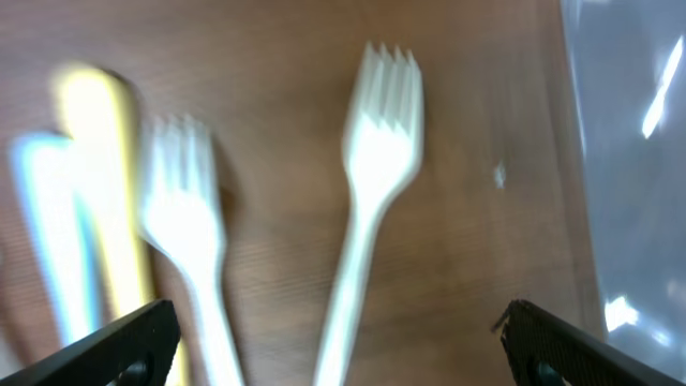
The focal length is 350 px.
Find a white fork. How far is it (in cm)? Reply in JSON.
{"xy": [179, 210], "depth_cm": 13.5}
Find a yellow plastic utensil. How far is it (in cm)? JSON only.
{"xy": [93, 98], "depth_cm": 13.4}
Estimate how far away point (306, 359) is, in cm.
16.3
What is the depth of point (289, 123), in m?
0.15
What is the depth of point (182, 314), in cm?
15.6
